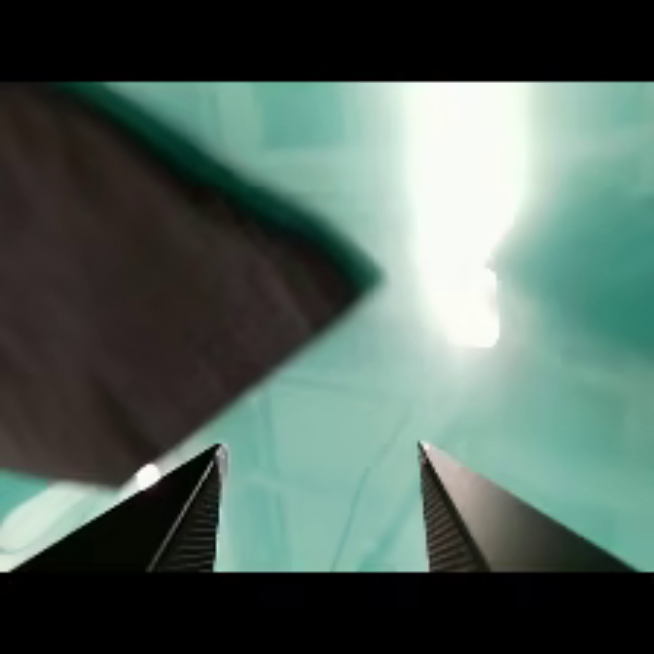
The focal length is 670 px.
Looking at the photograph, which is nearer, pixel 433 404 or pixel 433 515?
pixel 433 515

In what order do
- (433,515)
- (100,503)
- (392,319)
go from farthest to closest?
(100,503) > (392,319) > (433,515)

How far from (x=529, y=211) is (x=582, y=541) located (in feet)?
0.340

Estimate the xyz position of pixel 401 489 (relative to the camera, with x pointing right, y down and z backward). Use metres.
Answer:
(0.046, 0.049, -0.261)

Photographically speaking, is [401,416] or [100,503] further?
[100,503]

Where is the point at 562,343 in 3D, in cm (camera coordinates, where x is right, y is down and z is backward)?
(8.3, -0.6, -19.9)

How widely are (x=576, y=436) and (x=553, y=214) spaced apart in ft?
0.237

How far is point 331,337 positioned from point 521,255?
0.075 metres

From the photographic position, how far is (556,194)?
18.1cm

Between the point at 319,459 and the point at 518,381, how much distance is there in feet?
0.307

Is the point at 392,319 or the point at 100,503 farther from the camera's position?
the point at 100,503

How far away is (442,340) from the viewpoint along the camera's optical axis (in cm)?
22.0

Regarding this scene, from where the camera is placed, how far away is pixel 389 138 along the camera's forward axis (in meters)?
0.198

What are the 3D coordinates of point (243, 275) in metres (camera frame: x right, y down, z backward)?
(-0.015, -0.032, -0.246)

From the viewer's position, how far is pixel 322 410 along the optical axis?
0.262m

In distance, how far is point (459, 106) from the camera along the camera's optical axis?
0.604 ft

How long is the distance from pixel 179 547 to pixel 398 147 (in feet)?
0.431

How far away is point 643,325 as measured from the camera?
0.185m

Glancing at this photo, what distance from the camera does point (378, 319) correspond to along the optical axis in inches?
9.03

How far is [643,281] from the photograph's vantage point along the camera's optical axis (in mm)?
180

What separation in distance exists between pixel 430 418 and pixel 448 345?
3.1cm

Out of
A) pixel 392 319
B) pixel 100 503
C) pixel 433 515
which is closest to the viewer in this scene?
pixel 433 515

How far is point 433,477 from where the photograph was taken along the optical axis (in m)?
0.159
